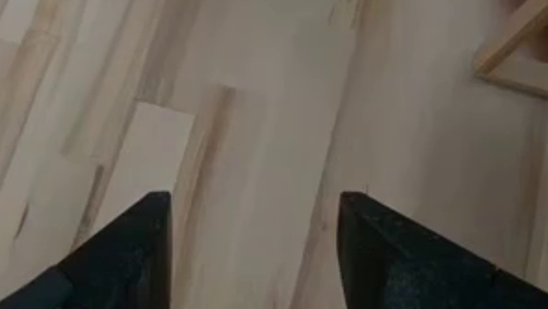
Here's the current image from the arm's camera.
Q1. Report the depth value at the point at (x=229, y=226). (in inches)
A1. 15.6 inches

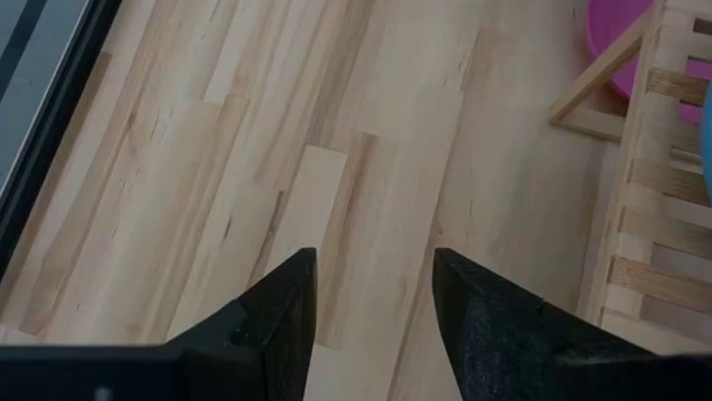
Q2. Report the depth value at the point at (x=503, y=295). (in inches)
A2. 3.1 inches

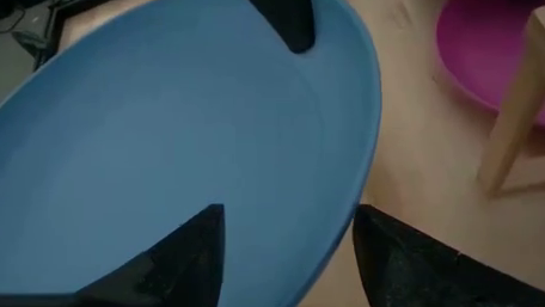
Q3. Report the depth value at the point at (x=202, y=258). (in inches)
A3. 3.0 inches

